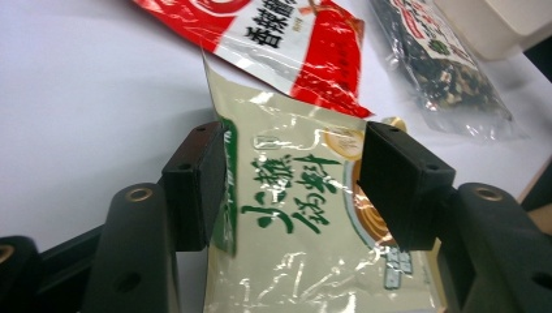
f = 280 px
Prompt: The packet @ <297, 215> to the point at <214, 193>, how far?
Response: 6.9cm

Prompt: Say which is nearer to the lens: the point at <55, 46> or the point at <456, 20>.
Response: the point at <55, 46>

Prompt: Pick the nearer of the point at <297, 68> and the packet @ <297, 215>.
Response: the packet @ <297, 215>

